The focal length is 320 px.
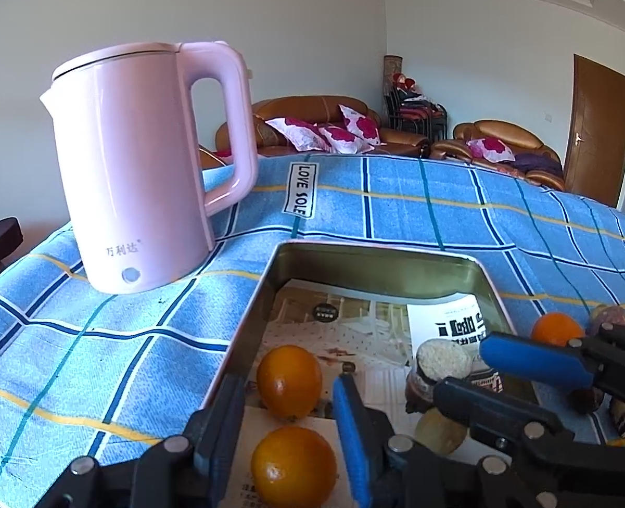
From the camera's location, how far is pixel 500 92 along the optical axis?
124.53 inches

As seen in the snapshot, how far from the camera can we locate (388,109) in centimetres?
373.6

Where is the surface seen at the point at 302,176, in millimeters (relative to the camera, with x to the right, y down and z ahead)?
(-11, -98, 391)

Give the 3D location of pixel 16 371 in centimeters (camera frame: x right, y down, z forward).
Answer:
(-22.5, 7.9, 15.1)

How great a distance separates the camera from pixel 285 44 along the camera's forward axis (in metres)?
2.575

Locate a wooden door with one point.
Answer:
(598,129)

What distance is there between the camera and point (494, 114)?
131.03 inches

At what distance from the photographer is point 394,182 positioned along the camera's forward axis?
0.390 m

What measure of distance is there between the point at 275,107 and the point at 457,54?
2.767 metres

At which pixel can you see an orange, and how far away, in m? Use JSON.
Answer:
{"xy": [294, 471], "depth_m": 0.097}

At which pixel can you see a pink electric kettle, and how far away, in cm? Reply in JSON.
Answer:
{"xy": [140, 166], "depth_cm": 22.4}

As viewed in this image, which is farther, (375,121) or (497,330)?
(375,121)

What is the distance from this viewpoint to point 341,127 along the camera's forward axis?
2.878 metres

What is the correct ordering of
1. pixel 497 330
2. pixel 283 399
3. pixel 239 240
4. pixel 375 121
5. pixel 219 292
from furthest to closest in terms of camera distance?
1. pixel 375 121
2. pixel 239 240
3. pixel 219 292
4. pixel 497 330
5. pixel 283 399

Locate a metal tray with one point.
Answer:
(263, 301)

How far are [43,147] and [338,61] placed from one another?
3040 mm

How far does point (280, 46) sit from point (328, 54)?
2.337 feet

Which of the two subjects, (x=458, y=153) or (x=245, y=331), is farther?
(x=458, y=153)

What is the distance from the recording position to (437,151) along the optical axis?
3.117 m

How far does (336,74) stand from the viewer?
321.3 centimetres

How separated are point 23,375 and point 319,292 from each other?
0.245 m
